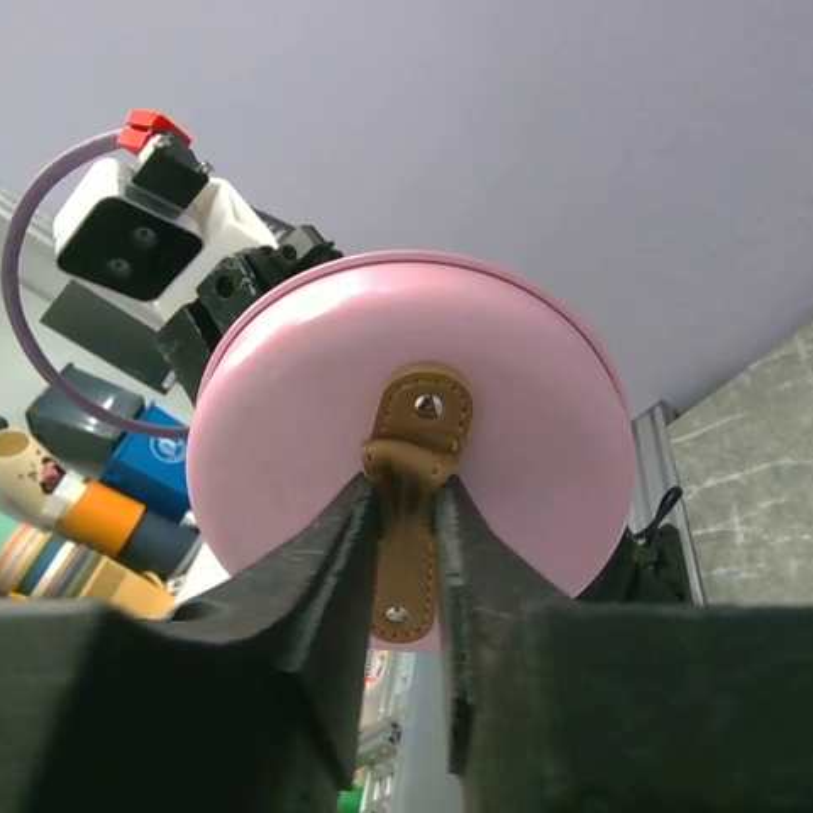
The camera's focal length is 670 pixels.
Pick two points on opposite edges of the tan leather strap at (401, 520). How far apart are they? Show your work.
Real size ≈ 6.5 cm
Edges: (380, 638), (430, 363)
Apparent size = sqrt((430 - 380)^2 + (638 - 363)^2) = 280 px
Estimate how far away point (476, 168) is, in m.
0.693
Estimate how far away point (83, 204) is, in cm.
23.8
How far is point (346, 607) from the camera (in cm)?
10.3
